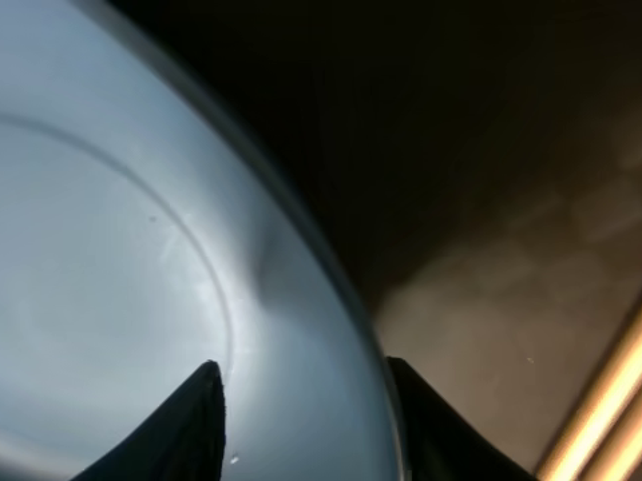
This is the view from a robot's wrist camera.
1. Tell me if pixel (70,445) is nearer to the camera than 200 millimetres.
yes
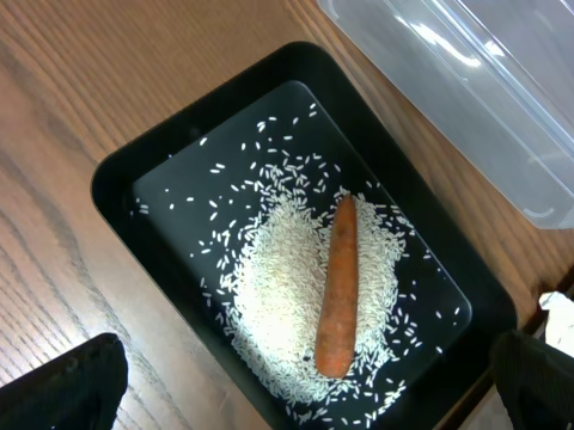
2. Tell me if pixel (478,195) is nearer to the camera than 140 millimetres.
no
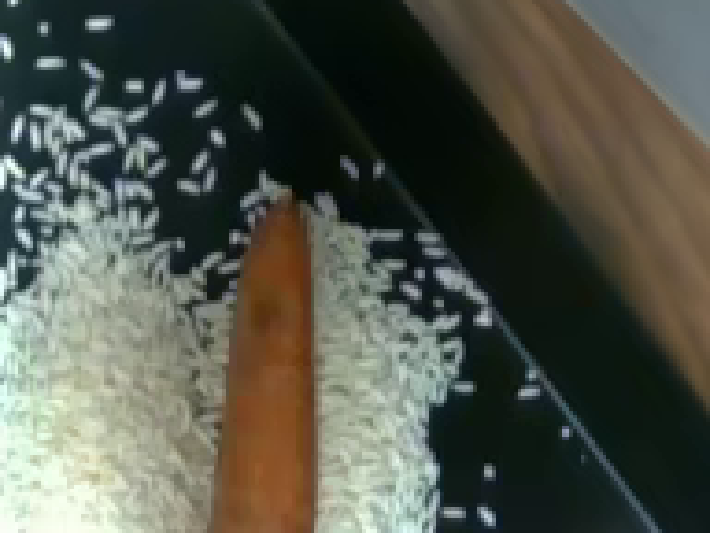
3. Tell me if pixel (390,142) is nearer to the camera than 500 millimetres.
yes
